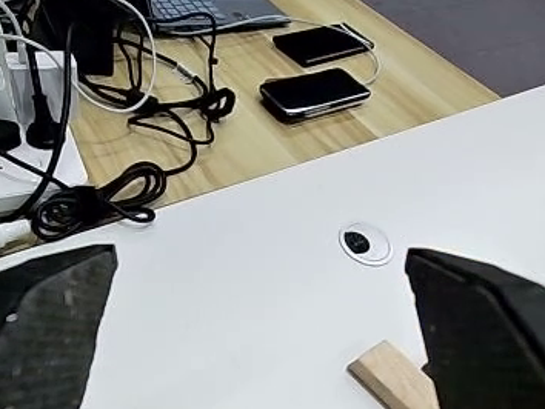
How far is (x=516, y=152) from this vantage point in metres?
0.660

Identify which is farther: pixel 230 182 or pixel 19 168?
pixel 230 182

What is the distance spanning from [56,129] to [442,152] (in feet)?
1.514

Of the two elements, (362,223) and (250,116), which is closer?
(362,223)

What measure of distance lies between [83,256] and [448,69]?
2.727 ft

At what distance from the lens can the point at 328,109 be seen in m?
0.633

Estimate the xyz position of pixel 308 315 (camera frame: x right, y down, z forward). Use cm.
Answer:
(3.1, 9.6, 39.5)

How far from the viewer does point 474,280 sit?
75 mm

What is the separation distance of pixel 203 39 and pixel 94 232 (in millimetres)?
400

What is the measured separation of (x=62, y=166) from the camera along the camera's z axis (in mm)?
428

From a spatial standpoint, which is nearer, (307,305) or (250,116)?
(307,305)

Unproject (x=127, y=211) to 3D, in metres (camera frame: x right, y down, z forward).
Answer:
(-0.133, 0.007, 0.424)

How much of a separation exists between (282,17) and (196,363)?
0.618 meters

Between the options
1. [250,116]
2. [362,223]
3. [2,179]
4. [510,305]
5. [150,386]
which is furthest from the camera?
[250,116]

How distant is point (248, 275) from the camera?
0.412 metres

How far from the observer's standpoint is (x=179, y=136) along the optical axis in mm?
513

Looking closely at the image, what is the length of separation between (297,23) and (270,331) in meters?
0.592

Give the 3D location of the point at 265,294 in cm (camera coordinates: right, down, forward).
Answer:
(-0.6, 7.9, 40.1)

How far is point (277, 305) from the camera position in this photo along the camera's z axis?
0.396 meters

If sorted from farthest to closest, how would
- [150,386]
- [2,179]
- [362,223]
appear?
[362,223] > [2,179] > [150,386]

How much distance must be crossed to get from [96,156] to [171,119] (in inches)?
4.22

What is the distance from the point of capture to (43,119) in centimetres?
42.7

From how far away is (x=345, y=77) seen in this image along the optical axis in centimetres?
68.7
